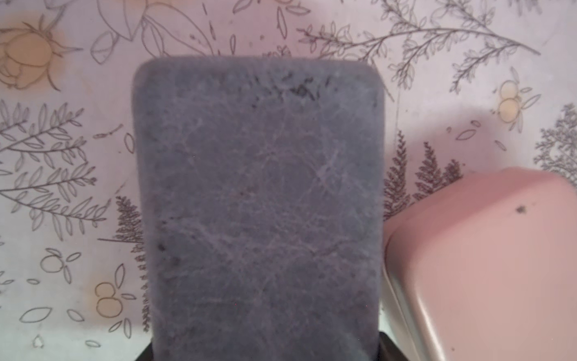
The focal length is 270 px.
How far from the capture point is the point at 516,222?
0.296 feet

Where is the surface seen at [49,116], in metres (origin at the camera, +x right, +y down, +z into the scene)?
(-0.079, -0.020, 0.090)

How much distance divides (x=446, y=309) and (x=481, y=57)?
0.093 m

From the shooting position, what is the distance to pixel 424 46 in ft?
0.357

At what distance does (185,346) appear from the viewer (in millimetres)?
70

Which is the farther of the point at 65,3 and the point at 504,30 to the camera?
the point at 504,30

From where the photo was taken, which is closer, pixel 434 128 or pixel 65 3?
pixel 65 3

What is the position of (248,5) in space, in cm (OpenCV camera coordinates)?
(-1.4, -5.7, 9.6)

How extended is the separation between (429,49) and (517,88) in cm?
4.4

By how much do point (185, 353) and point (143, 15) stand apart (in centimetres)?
9.8

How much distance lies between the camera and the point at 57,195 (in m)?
0.093

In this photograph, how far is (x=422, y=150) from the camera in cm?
11.4

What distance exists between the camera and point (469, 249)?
8.8 cm

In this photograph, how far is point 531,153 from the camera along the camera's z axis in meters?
0.124

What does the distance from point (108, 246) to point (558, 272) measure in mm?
159

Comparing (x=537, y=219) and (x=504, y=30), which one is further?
(x=504, y=30)

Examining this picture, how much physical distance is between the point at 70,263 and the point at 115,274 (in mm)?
16

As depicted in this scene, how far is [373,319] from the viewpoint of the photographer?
0.076 metres

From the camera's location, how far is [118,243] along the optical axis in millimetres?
98

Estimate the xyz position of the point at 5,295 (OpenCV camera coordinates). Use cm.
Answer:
(-10.0, 3.8, 9.4)
